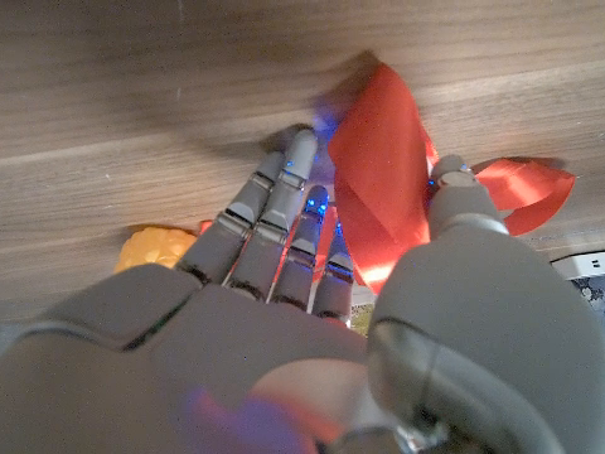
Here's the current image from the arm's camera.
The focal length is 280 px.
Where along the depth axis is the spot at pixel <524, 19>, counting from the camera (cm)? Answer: It's 9.5 centimeters away.
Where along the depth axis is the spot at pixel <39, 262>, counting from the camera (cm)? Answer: It's 23.9 centimeters away.
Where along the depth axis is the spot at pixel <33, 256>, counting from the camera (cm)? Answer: It's 22.9 centimeters away.
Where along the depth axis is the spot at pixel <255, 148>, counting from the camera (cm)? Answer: It's 13.8 centimeters away.
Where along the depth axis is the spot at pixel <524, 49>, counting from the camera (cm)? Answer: It's 10.4 centimeters away.
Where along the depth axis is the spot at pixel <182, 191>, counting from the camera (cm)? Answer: It's 16.5 centimeters away.
